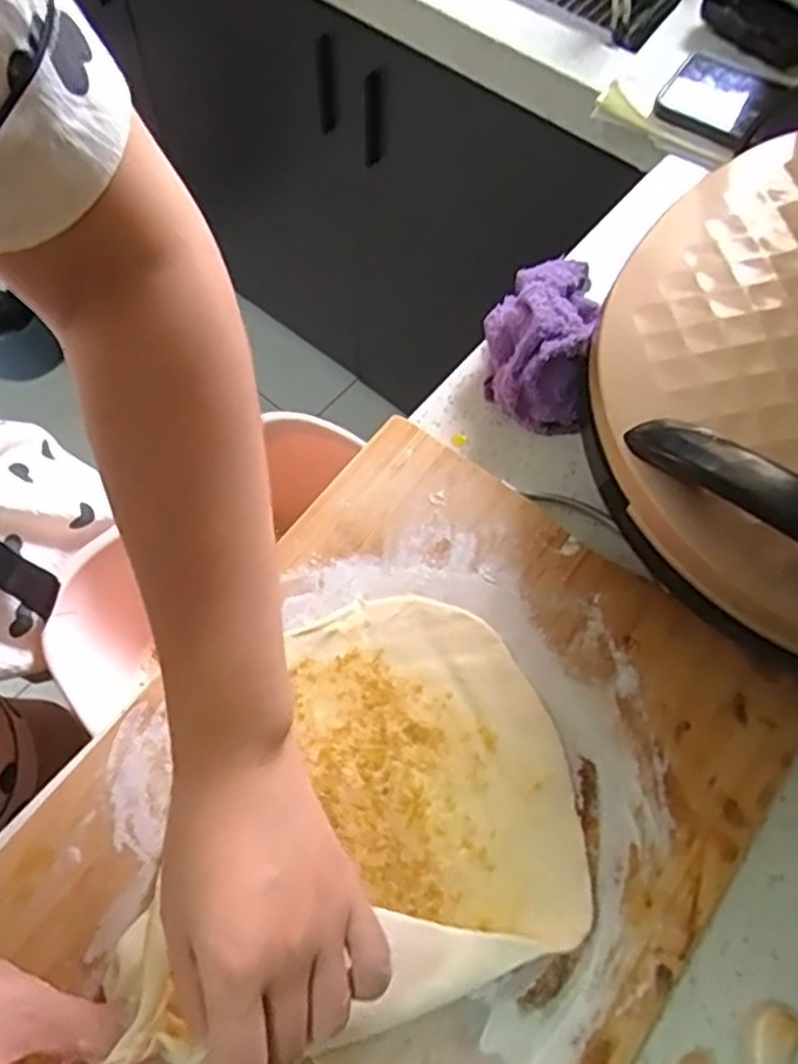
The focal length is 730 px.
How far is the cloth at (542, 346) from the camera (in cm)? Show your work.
Opposite edges: (564, 258), (531, 431)
Actual size ≈ 12.0 cm
Size in pixels = sqrt((564 - 531)^2 + (431 - 258)^2) = 176 px
Depth = focal length * actual size / size in pixels = 730 * 12.0 / 176 = 49.8 cm
